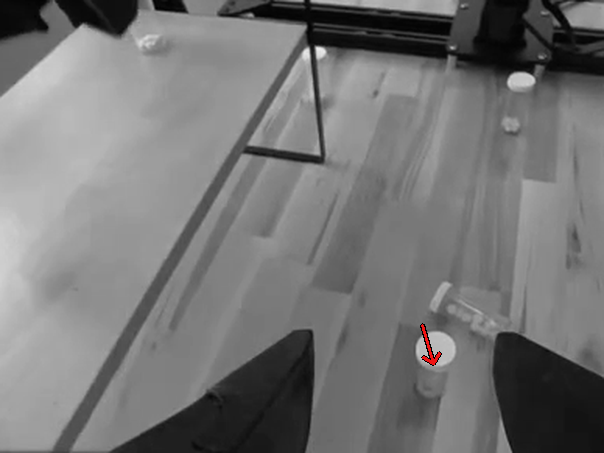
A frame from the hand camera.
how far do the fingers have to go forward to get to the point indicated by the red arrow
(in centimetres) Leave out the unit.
19.5
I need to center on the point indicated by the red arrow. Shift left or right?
right
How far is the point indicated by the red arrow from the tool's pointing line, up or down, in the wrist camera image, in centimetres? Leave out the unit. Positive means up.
-11.6
